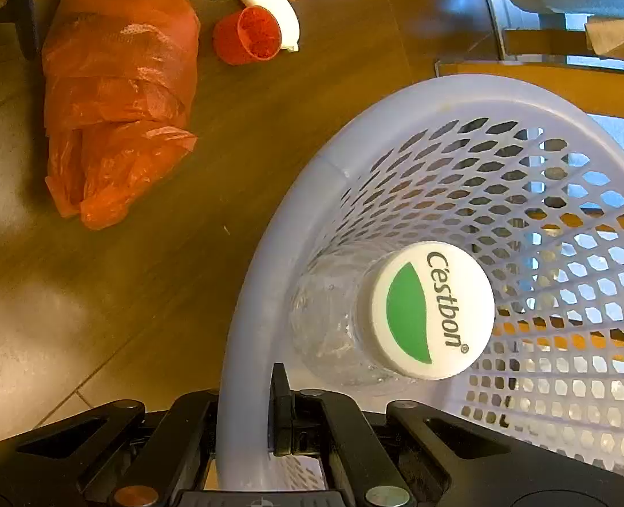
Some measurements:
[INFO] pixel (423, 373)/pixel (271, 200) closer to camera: pixel (423, 373)
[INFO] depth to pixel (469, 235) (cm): 20
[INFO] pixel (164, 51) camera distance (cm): 15
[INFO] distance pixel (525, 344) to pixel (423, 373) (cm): 17
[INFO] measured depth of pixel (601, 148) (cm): 14
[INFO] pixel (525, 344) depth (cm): 21
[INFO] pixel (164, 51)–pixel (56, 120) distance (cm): 5
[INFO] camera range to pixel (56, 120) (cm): 15
